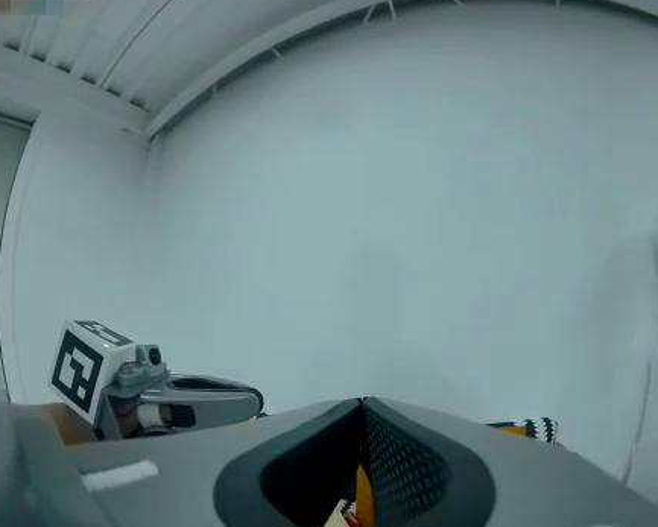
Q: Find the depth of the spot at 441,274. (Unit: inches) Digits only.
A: 30.2
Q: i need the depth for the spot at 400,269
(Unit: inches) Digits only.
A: 33.1
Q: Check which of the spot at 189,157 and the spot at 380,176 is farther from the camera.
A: spot at 189,157
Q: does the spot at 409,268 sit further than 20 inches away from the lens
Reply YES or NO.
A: YES
